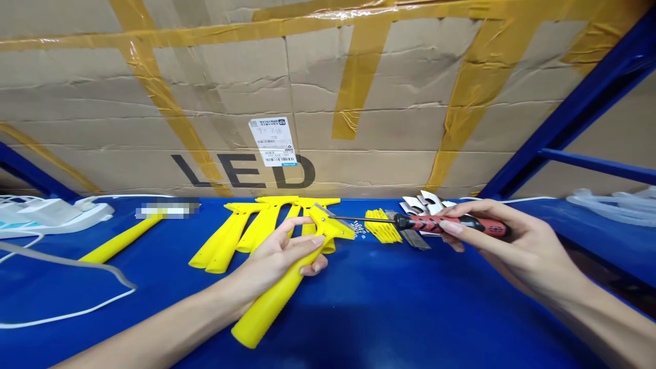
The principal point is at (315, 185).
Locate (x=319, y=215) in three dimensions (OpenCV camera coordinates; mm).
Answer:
(6, 59, 236)

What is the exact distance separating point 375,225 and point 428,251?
3.73 inches

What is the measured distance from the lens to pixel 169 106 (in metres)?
0.29

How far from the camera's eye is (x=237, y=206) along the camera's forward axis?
0.38 metres

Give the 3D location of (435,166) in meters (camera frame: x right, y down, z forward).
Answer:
(0.264, -0.053, 0.353)

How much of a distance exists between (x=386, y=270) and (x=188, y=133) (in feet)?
1.63

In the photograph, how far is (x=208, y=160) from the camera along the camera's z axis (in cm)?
37.7

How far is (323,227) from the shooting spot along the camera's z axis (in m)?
0.23

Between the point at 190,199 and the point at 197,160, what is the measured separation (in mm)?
176

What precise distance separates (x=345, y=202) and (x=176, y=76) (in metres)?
0.43

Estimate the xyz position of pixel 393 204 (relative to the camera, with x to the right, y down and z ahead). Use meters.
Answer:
(0.191, 0.064, 0.394)

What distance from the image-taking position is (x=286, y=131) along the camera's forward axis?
310mm

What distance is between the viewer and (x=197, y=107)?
291mm

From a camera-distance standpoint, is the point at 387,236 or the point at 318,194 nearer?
the point at 387,236

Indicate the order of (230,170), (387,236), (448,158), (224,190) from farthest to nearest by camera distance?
(224,190), (230,170), (448,158), (387,236)

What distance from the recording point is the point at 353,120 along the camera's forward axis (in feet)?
0.93

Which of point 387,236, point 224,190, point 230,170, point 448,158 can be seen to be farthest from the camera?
point 224,190

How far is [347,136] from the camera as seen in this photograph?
30.8cm

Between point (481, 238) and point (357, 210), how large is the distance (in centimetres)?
24.8

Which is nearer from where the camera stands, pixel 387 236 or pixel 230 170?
pixel 387 236

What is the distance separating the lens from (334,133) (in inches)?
12.05

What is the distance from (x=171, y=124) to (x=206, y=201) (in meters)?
0.25
